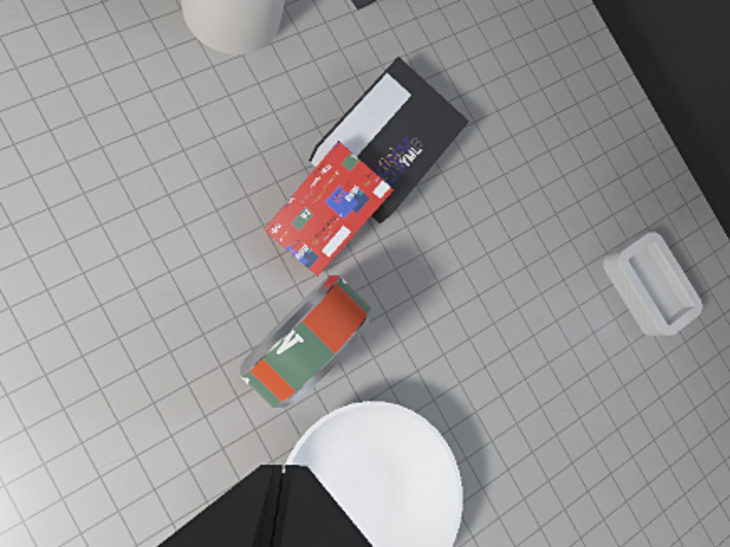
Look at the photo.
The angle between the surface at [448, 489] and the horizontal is 61 deg.
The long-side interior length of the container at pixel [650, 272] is 2.4 inches.
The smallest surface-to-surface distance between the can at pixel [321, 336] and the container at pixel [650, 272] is 8.6 inches.
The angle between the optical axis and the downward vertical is 20 deg.
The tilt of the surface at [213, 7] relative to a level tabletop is 90 deg.
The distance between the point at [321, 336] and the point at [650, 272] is 11.9 inches.
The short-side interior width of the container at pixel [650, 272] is 1.2 inches.
